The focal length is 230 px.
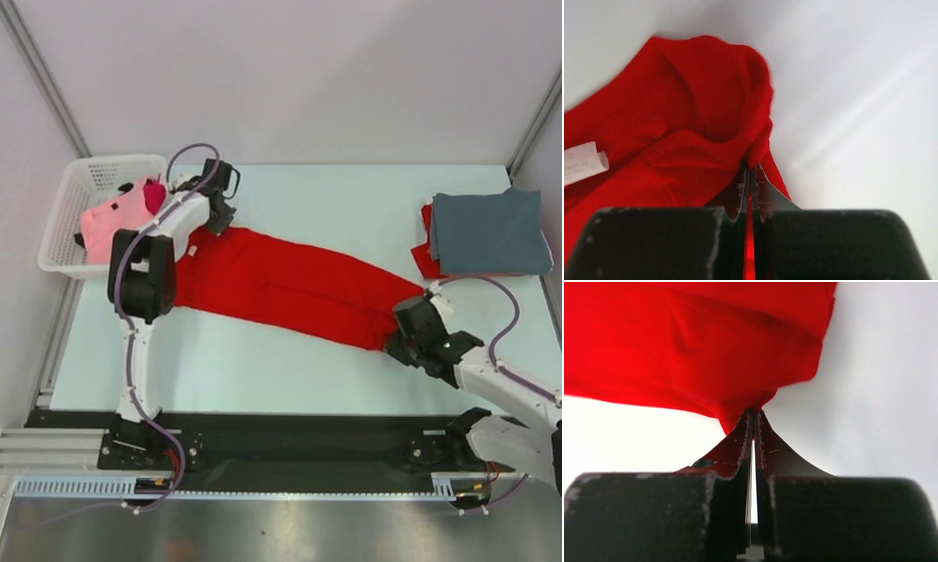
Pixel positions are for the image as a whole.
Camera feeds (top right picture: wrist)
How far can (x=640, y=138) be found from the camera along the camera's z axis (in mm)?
141

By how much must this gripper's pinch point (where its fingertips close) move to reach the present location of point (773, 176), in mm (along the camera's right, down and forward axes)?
(17, 10, 22)

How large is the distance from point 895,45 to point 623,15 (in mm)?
177

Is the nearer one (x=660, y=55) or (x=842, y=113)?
(x=660, y=55)

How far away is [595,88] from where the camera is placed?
12.6 cm

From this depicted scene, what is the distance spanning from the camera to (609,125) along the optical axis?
5.32 inches

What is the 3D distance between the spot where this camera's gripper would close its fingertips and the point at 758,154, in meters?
0.010

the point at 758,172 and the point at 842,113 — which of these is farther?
the point at 842,113

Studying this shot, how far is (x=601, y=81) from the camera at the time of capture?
12.6 cm

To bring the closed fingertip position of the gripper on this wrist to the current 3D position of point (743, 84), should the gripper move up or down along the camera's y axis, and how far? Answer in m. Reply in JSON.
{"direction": "up", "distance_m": 0.051}

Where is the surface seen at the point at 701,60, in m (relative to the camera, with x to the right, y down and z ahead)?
(-0.030, -0.045, 0.133)

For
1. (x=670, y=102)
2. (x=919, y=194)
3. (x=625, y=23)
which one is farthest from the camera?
(x=919, y=194)

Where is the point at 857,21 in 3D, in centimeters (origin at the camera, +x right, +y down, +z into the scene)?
(7.0, -7.8, 15.6)

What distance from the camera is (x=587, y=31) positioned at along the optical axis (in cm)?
11.5

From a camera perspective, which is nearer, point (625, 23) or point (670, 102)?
point (625, 23)

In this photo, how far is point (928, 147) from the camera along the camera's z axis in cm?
22.3

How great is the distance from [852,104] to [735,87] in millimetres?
93

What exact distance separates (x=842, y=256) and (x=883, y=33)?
0.178 metres

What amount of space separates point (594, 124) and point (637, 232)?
125 millimetres

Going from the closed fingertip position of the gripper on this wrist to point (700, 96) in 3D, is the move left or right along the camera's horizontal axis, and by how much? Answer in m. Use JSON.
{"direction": "left", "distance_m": 0.030}

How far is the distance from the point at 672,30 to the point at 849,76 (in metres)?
0.122

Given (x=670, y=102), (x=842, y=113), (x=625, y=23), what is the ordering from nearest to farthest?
1. (x=625, y=23)
2. (x=670, y=102)
3. (x=842, y=113)

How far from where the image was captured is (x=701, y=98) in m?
0.140

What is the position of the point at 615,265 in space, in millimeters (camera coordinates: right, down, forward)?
(-19, 18, 32)

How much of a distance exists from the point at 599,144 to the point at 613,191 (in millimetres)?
31

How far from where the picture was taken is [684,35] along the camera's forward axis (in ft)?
0.421

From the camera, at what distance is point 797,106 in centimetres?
16.4
